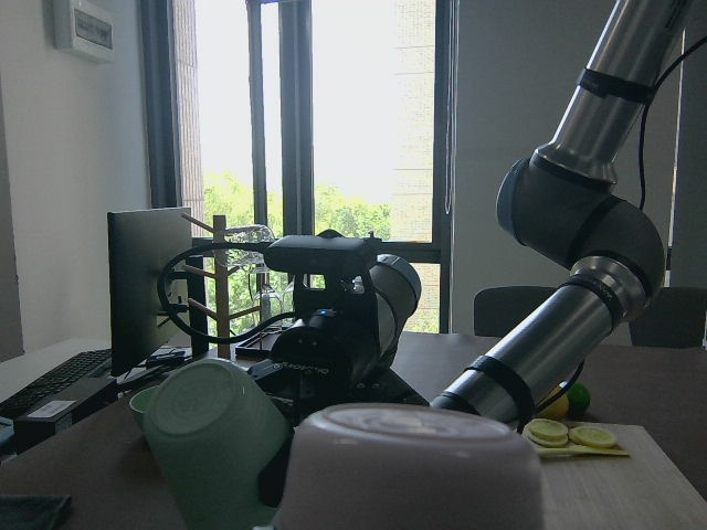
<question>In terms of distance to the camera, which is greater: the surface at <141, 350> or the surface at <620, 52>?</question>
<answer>The surface at <141, 350> lies farther out.</answer>
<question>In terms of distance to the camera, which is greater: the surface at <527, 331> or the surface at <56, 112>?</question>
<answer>The surface at <56, 112> lies farther out.</answer>
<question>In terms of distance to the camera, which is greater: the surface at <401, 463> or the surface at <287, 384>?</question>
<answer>The surface at <287, 384> lies farther out.</answer>
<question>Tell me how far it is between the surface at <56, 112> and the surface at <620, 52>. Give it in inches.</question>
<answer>Approximately 101.3 in.</answer>
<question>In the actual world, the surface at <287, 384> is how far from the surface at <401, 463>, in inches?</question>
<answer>Roughly 11.3 in in a straight line.</answer>
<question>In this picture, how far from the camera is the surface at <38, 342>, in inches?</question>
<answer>I'd estimate 91.5 in.</answer>
